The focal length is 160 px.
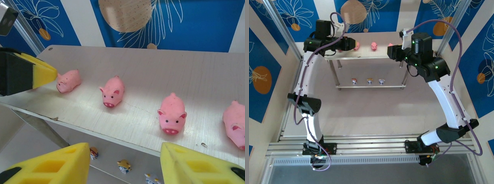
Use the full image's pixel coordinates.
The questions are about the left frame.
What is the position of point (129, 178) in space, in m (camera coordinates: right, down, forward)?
(0.020, 0.237, 0.427)

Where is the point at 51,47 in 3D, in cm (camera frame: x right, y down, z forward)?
(-19.1, -11.9, 42.4)

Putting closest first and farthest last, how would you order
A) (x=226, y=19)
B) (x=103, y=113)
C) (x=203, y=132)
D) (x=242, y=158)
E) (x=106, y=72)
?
(x=242, y=158), (x=203, y=132), (x=103, y=113), (x=106, y=72), (x=226, y=19)

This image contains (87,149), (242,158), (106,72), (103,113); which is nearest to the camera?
(87,149)

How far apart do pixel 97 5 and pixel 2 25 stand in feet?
1.163

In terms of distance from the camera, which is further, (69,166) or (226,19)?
(226,19)

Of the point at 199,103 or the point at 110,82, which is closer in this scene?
the point at 199,103

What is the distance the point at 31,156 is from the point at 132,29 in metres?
0.613

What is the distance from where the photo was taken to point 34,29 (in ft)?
2.382

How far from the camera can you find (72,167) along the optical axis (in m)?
0.066

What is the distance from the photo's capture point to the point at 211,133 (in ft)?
0.593

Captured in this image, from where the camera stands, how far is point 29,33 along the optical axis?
72.9cm

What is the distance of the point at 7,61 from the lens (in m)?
0.209

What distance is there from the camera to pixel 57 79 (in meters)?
0.275

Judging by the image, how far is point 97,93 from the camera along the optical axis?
26.8 cm

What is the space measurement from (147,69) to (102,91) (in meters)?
0.095

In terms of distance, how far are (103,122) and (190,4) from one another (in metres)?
0.376

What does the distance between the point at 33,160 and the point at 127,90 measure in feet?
0.643

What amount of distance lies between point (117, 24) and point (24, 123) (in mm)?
623

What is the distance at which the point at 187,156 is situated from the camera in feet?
0.239

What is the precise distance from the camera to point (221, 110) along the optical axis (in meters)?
0.197

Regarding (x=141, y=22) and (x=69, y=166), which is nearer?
(x=69, y=166)

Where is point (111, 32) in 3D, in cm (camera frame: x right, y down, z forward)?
(-3.8, -21.2, 56.7)
